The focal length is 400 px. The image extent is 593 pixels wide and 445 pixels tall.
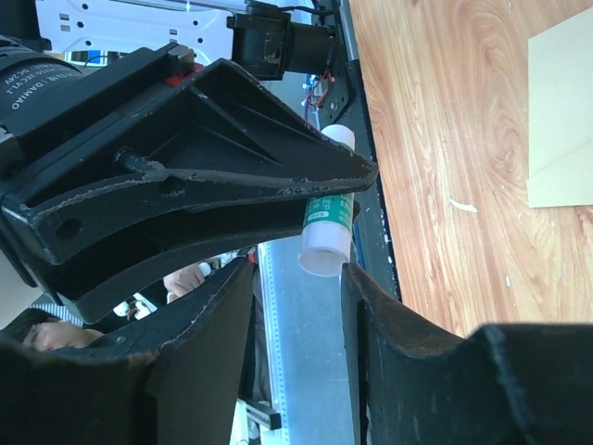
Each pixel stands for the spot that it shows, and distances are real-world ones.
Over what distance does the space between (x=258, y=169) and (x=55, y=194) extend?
66 millimetres

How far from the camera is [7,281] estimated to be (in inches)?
5.58

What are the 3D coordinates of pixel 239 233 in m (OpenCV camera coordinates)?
(-0.023, 0.004, 0.166)

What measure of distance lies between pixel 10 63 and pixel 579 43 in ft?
0.92

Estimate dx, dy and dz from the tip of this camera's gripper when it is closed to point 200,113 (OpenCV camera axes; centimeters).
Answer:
(-3.7, -6.0, 0.6)

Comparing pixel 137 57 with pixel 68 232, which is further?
pixel 137 57

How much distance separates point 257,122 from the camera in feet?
0.55

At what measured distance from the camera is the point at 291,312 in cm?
74.2

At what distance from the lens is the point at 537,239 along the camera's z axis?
0.815 ft

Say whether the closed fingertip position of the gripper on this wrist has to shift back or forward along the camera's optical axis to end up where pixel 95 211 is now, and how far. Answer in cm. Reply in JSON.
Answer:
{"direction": "back", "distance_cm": 2.9}

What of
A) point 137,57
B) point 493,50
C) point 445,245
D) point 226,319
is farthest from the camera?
point 445,245

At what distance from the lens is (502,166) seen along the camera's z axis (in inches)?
10.81

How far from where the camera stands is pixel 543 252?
24.5 centimetres

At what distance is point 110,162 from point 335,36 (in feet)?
1.52

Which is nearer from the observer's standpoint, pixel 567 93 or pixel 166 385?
pixel 166 385

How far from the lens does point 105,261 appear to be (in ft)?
0.49

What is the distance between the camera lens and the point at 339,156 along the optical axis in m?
0.16

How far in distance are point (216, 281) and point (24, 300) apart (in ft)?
0.27

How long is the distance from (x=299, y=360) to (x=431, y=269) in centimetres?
41.6

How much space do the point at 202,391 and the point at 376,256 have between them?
37.9 cm

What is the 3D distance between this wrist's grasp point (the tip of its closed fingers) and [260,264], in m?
0.83

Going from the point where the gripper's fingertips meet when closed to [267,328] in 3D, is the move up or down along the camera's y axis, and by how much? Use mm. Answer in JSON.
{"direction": "down", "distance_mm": 228}

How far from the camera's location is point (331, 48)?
1.716 ft

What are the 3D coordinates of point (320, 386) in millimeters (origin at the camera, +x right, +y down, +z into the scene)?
(37, 251, 608)

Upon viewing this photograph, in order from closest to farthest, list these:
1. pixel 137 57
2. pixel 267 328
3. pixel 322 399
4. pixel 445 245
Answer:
pixel 137 57 < pixel 445 245 < pixel 322 399 < pixel 267 328

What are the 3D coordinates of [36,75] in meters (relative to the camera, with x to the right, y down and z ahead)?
(-0.098, -0.055, 0.151)

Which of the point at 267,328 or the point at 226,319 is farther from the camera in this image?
the point at 267,328
